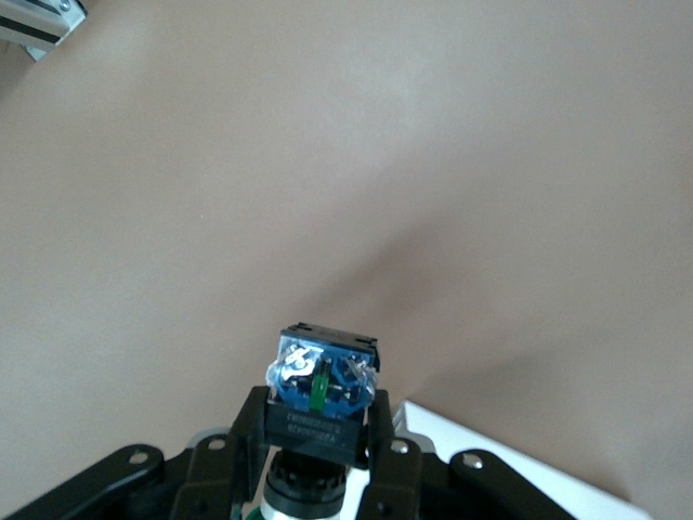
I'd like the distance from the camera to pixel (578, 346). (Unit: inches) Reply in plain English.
It's roughly 19.4 inches from the lens.
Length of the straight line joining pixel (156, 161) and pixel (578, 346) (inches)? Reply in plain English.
The distance is about 21.1 inches.
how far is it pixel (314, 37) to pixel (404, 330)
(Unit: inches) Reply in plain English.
Roughly 13.3 inches.
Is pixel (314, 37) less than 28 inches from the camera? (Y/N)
Y
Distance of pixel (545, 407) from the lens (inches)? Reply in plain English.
I'd say 20.4 inches.
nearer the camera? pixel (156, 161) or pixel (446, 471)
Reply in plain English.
Pixel (446, 471) is the nearer one.
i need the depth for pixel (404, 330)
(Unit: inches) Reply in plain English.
Close to 19.8 inches.
